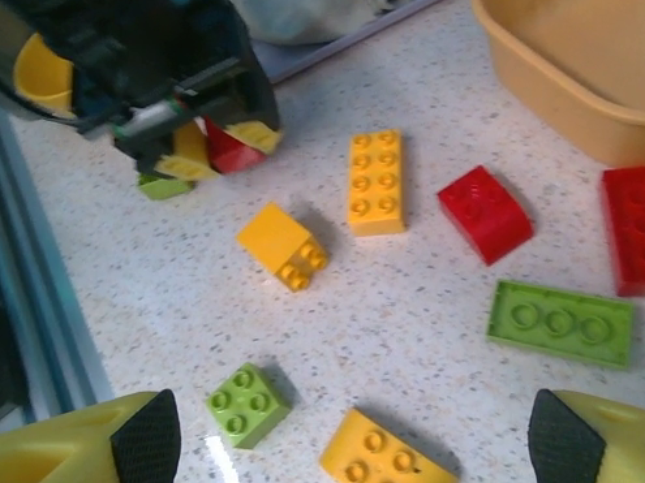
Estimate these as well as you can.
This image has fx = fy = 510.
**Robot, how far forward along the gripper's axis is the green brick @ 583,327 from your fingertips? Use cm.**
13.2

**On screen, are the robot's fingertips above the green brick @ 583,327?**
no

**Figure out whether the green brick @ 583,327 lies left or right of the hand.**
right

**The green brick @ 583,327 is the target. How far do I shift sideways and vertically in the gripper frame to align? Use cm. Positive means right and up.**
[11.3, -8.0]

